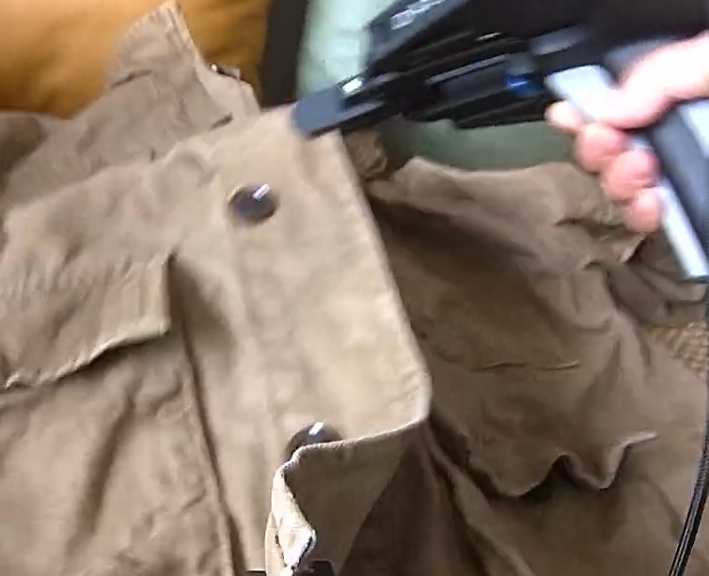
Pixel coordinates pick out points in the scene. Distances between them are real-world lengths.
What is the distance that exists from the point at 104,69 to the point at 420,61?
471mm

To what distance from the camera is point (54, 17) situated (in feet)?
1.974

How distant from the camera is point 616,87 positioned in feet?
0.740

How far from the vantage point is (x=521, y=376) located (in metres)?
0.414

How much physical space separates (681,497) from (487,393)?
0.122 meters

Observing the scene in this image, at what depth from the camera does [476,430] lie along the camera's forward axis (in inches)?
13.06

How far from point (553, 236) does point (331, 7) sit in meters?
0.361

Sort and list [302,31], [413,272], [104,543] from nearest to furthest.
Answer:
[104,543] → [413,272] → [302,31]

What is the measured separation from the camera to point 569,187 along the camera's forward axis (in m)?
0.530

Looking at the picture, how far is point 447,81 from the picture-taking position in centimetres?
26.5

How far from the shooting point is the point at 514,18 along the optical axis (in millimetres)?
223

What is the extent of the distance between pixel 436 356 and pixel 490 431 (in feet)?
0.237

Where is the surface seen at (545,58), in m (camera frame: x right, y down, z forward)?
(0.068, -0.083, 0.234)

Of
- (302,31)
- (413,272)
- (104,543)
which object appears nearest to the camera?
(104,543)

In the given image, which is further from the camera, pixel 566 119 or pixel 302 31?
pixel 302 31

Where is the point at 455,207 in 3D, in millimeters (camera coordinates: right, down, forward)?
(80, -65, 552)

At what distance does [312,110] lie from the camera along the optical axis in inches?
11.86

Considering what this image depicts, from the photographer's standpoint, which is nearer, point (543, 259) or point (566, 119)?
point (566, 119)

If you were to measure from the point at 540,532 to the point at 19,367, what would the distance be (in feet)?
0.776

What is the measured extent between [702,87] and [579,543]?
0.203 m

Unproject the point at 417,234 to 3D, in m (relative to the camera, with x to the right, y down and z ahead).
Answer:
(0.048, -0.041, 0.533)

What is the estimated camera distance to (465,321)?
1.478ft
